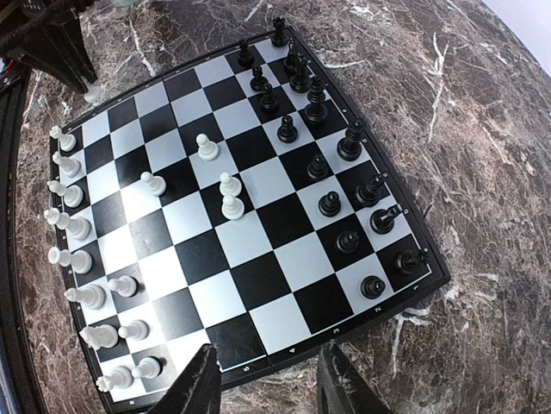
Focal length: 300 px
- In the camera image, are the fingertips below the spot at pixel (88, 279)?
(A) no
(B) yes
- (B)
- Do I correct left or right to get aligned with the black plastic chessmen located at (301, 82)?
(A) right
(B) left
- (A)
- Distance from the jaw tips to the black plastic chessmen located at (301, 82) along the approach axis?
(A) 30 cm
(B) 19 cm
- (B)
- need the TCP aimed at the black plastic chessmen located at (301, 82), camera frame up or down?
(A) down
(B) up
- (B)
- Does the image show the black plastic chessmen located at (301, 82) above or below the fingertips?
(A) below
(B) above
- (B)
